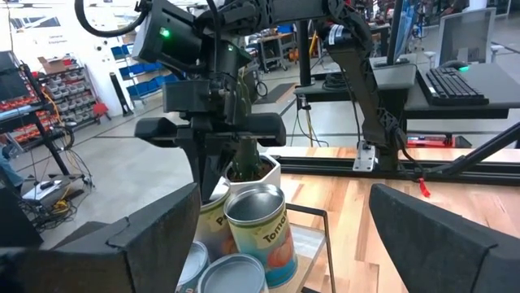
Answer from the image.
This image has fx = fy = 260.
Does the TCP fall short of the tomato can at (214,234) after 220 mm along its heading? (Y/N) N
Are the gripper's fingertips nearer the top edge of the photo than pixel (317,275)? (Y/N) Y
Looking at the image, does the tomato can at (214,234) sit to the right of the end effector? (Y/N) N
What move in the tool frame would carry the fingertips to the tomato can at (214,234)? left 67 mm, down 145 mm and forward 159 mm
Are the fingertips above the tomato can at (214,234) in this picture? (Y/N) Y
